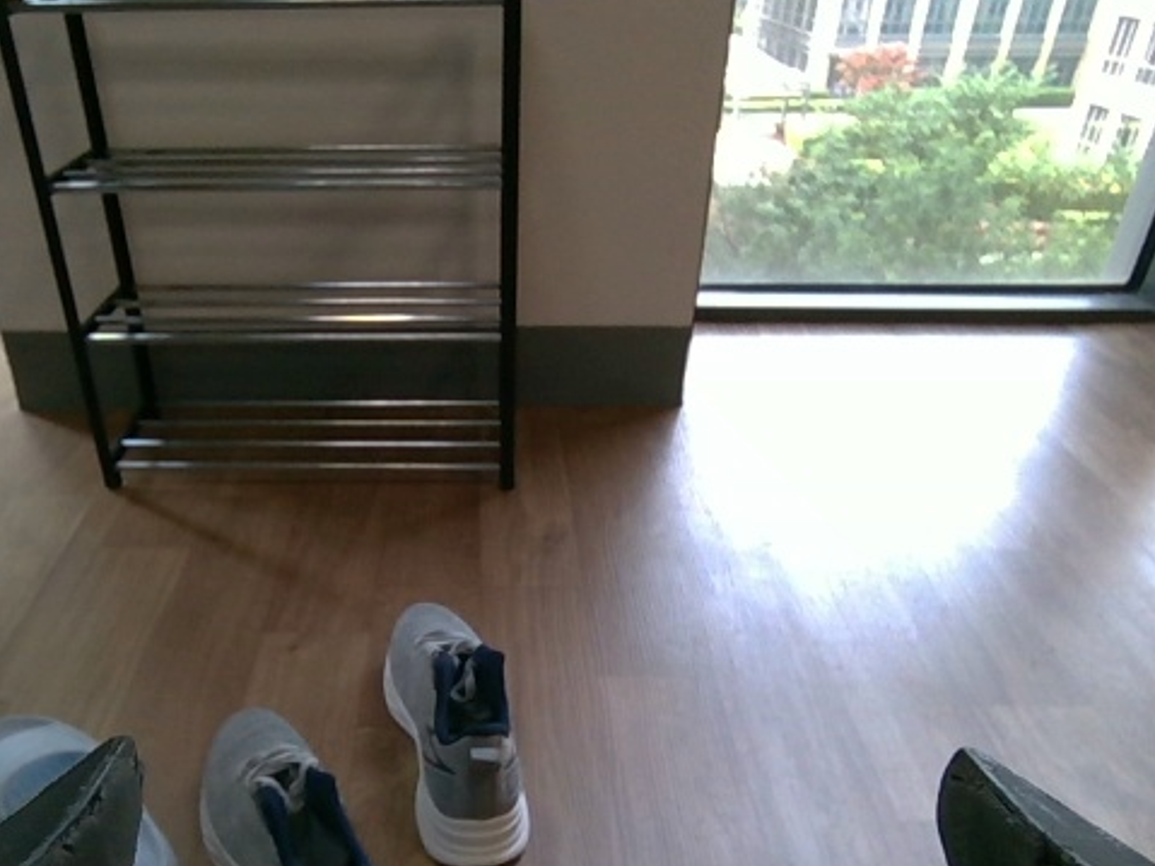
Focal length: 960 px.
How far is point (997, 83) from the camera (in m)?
1.604
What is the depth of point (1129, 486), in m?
1.228
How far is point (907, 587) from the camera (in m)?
1.034
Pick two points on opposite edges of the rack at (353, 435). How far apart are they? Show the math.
True span: about 54.0 cm
Edge pixels: (42, 227), (517, 227)
Apparent span = 517 - 42 = 475 px
